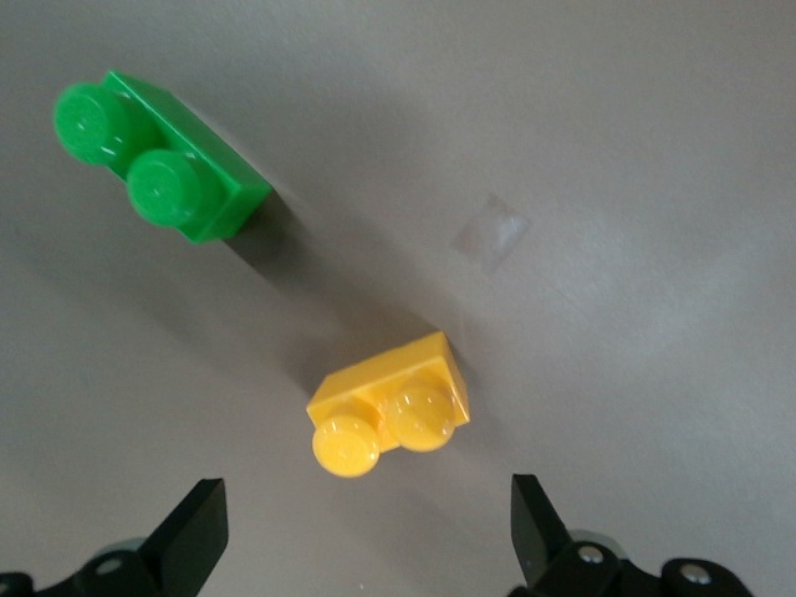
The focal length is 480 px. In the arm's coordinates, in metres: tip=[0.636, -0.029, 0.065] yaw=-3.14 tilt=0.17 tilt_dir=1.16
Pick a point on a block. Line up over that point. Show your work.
Block: pixel (402, 397)
Going straight down, the gripper lands at: (380, 442)
Error right in the image: about 0.009 m
Error up in the image: about 0.018 m
Image right, in the arm's axes = (cos(yaw), sin(yaw)) = (cos(-3.14), sin(-3.14)) = (-1.000, -0.002)
Image up, in the arm's axes = (-sin(yaw), cos(yaw)) = (0.002, -1.000)
Move = error right * image right + error up * image up = 0.009 * (-1.000, -0.002) + 0.018 * (0.002, -1.000) = (-0.009, -0.018) m
Goal = tip + move = (0.636, -0.029) + (-0.009, -0.018) = (0.627, -0.047) m
Length of the move = sqrt((-0.009)^2 + (-0.018)^2) = 0.02012 m
Lined up to begin with (within 0.02 m)? 0.02012 >= 0.02, so no
